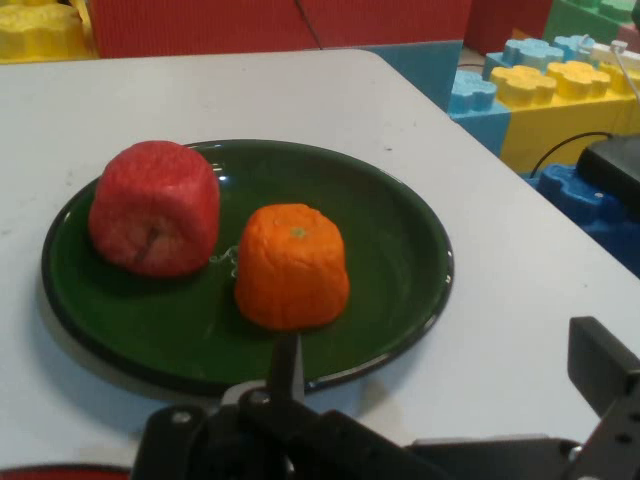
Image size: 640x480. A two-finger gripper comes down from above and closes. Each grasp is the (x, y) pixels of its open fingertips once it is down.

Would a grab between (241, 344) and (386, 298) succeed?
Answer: No

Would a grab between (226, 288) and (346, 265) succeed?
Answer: Yes

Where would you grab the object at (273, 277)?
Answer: [[217, 271], [365, 282]]

